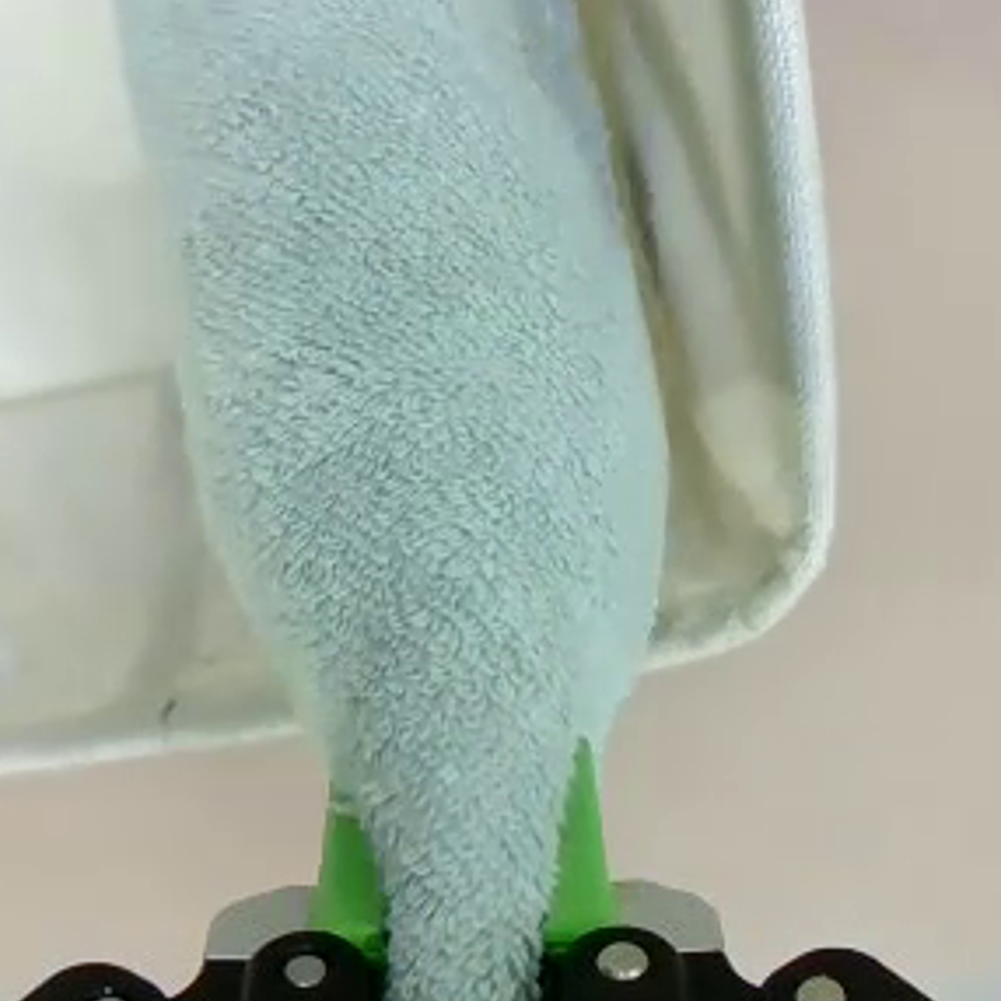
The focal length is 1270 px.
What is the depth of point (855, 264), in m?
0.35
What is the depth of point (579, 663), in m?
0.14
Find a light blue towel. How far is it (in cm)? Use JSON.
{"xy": [421, 393], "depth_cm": 14.8}
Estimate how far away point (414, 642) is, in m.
0.14
